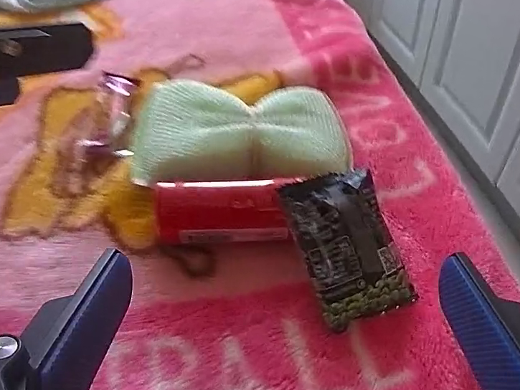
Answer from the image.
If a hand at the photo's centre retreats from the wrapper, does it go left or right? Right
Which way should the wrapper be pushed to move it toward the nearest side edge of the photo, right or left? Left
